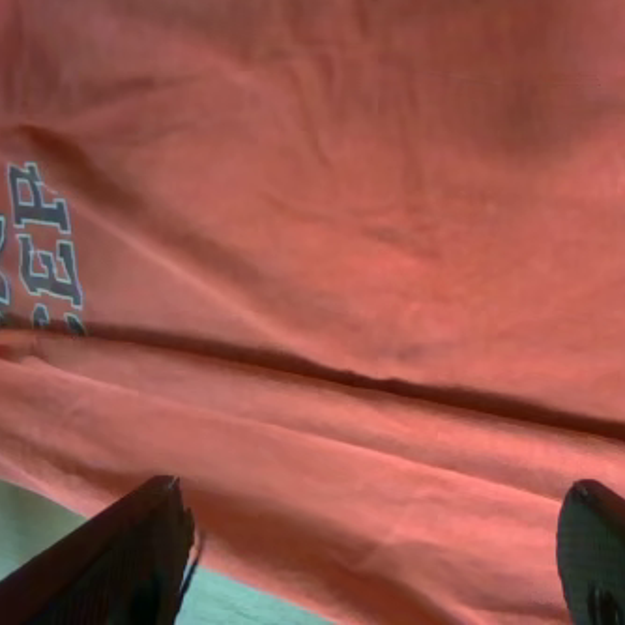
Query: Is the T-shirt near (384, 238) less than 0.055 metres from the gripper's fingertips?
Options: No | Yes
Result: No
